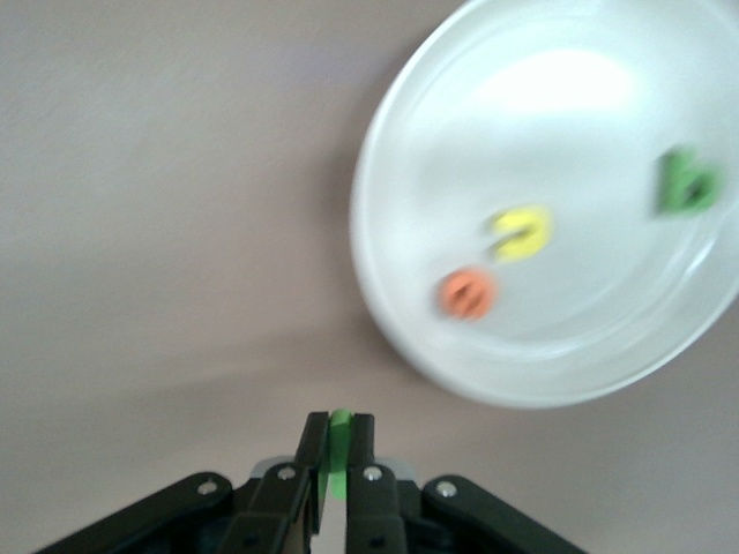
Next: pixel (238, 481) or the beige plate @ (577, 115), which is closer to the camera? The beige plate @ (577, 115)
distance from camera to the thin green bar @ (341, 431)? Report lengths in cm. 15.4 centimeters
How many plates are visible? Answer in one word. One
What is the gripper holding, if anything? The gripper is holding a thin green object between its black fingers.
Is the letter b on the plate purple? No, the letter b on the plate is green.
